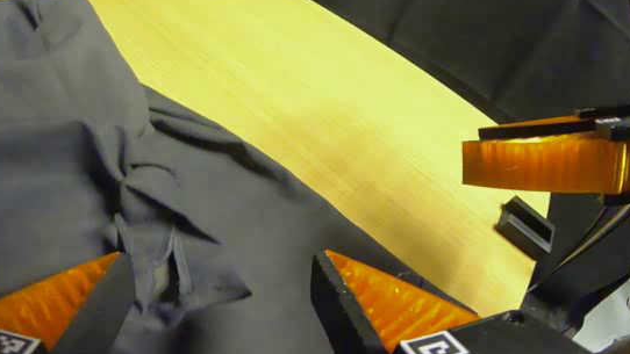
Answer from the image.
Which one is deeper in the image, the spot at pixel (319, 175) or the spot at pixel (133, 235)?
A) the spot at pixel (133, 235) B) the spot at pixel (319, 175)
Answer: B
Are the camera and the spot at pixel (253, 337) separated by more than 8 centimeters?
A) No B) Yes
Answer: B
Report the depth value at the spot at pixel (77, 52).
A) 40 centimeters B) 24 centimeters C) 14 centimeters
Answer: B
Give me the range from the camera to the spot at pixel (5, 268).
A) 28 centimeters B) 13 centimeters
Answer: B
